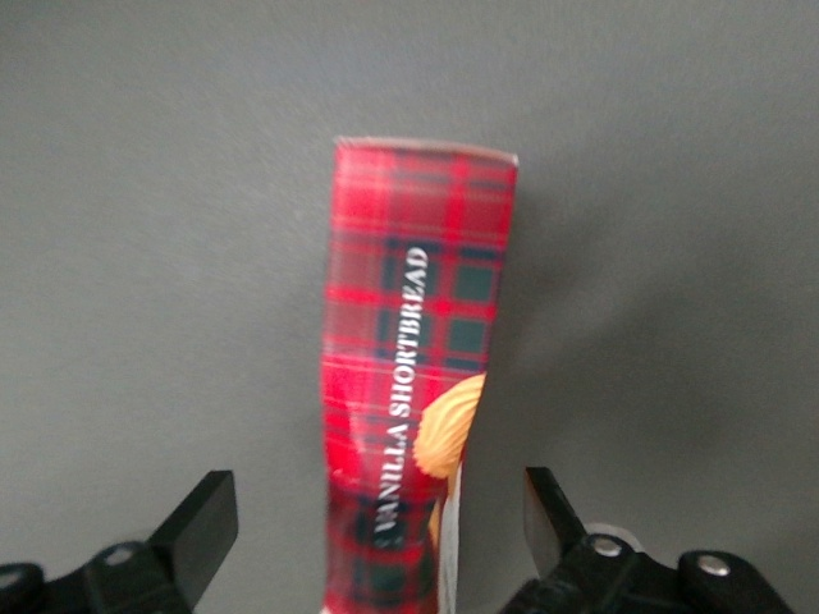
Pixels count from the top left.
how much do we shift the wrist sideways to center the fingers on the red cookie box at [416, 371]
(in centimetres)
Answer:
1.3 right
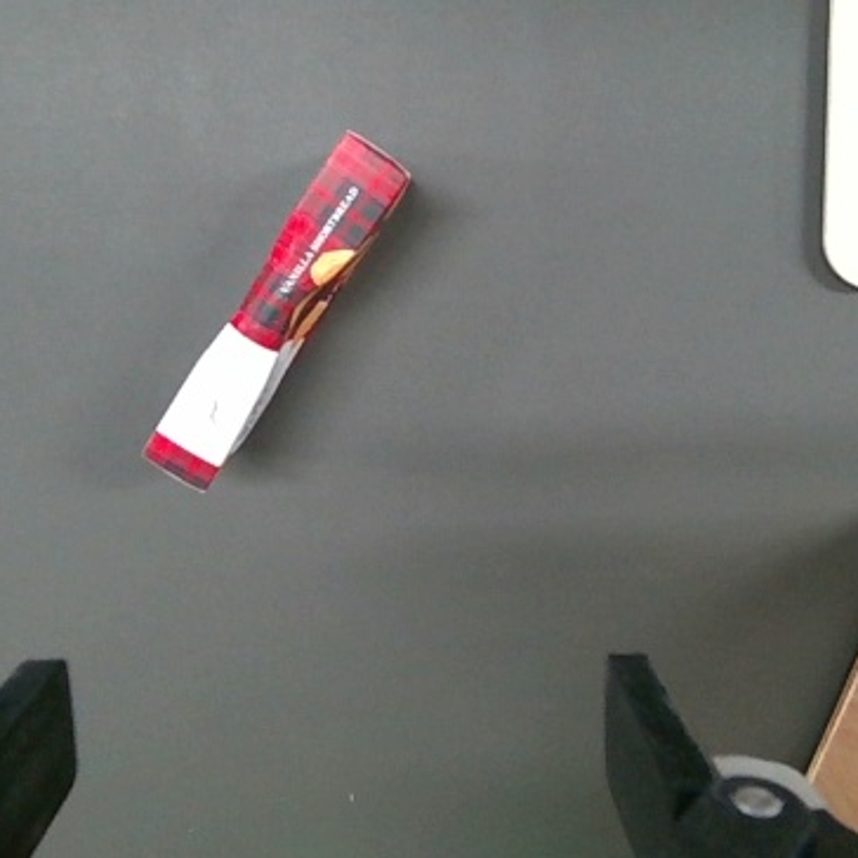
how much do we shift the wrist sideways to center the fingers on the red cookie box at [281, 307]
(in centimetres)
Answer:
5.0 left
